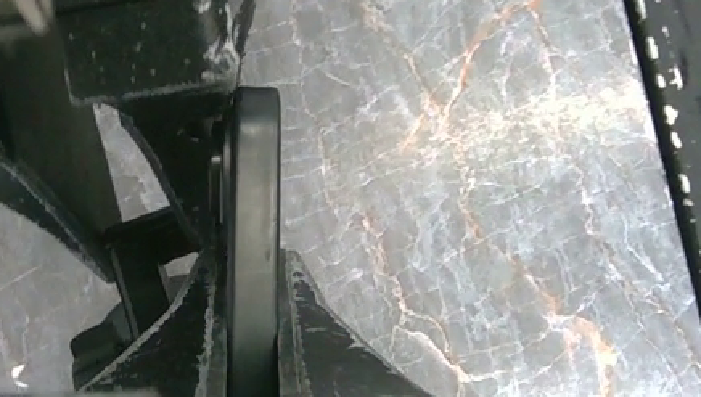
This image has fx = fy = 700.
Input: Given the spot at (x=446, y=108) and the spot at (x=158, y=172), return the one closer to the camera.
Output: The spot at (x=158, y=172)
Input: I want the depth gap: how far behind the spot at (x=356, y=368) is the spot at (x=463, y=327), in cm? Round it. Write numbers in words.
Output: Twenty-five centimetres
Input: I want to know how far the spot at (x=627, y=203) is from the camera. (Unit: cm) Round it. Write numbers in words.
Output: Thirty-four centimetres
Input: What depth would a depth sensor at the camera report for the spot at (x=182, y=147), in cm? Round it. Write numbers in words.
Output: Thirteen centimetres
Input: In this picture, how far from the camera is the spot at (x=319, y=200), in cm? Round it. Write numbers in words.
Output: Thirty-five centimetres
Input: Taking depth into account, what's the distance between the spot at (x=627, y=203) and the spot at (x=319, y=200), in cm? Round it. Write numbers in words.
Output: Fifteen centimetres
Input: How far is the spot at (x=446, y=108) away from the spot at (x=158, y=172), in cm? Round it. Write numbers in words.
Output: Twenty-three centimetres
